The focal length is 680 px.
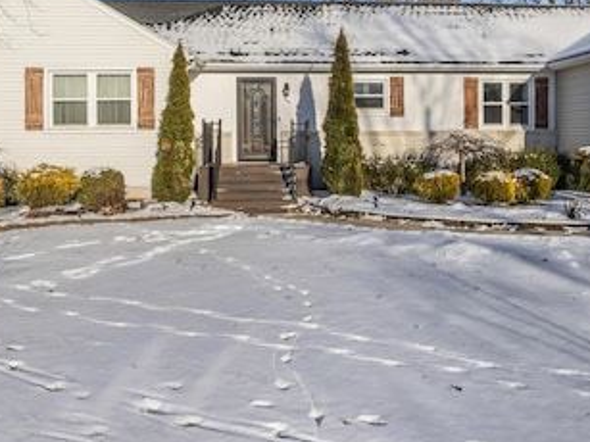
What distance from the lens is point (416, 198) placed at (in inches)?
554

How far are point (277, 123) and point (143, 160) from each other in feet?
10.6

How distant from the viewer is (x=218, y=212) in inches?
513

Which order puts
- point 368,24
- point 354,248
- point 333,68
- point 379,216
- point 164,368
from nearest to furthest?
point 164,368
point 354,248
point 379,216
point 333,68
point 368,24

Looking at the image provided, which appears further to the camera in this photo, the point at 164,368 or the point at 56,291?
the point at 56,291

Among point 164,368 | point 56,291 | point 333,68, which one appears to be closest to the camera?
point 164,368

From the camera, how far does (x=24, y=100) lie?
14.8 metres

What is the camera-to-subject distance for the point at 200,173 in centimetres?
1464

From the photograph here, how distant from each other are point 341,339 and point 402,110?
11.4 m

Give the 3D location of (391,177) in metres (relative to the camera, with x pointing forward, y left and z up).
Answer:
(15.19, -2.18, 0.98)

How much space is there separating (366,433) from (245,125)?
12981 millimetres

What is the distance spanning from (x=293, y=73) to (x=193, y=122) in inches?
118

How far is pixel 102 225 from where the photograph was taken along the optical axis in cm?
1187

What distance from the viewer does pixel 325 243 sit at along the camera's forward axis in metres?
9.83

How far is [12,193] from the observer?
1456cm

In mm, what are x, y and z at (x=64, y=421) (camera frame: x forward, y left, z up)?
(4221, 1296, -1129)

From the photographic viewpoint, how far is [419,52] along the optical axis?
53.6 ft

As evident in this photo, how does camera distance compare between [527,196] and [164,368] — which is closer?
[164,368]

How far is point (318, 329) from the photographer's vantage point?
592 centimetres

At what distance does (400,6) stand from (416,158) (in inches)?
225

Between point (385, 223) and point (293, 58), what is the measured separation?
20.1 ft

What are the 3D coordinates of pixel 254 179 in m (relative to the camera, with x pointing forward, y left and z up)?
(14.57, 0.82, 0.89)
